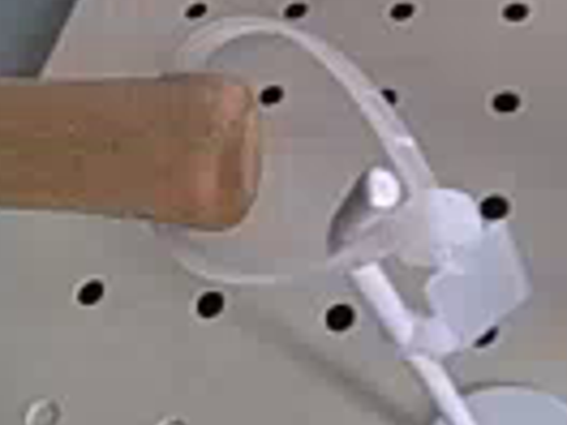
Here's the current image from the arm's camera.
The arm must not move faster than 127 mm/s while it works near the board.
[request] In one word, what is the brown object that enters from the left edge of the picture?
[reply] Handle
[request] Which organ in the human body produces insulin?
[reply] The pancreas
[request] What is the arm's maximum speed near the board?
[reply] The arm's maximum speed near the board is 127 mm/s.
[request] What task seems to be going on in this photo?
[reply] A tool with a loop attached seems to be getting hung on, or taken off, a peg on a pegboard.
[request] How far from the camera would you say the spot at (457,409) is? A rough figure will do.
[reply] 6 inches.
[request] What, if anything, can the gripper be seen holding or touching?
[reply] The gripper cannot be seen holding or touching anything in this view.
